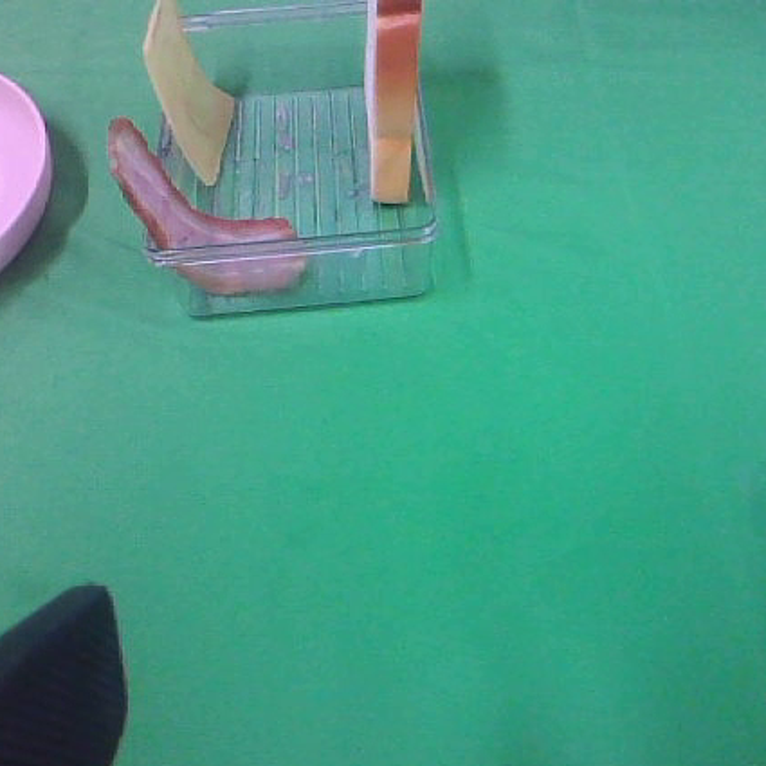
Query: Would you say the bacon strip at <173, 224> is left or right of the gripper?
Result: Left
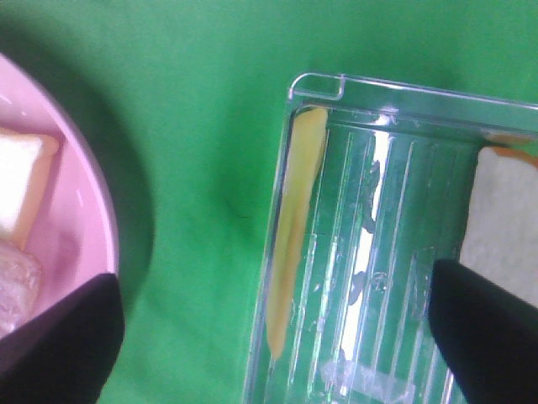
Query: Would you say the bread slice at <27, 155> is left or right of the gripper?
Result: Left
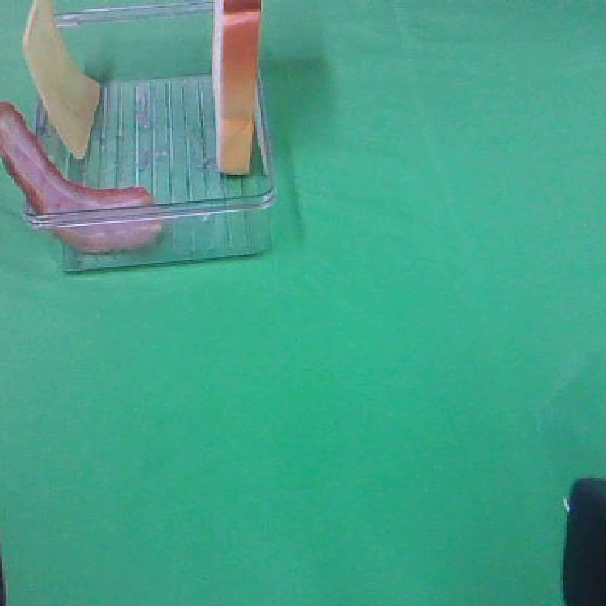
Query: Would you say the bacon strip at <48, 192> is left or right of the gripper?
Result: Left
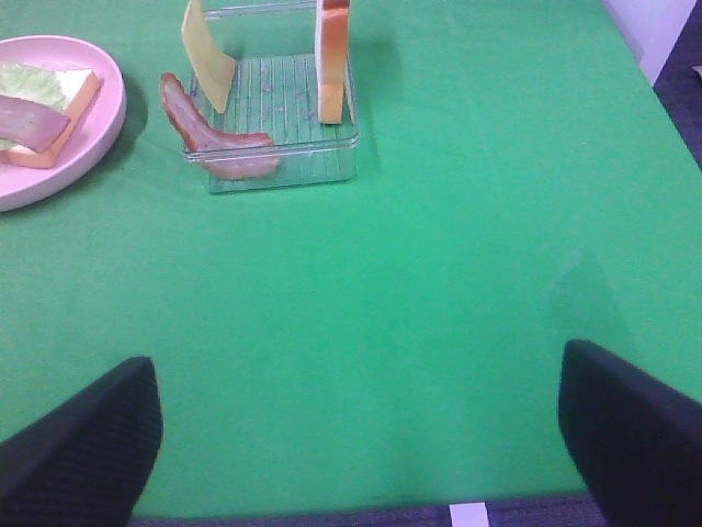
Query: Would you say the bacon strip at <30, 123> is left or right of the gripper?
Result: Left
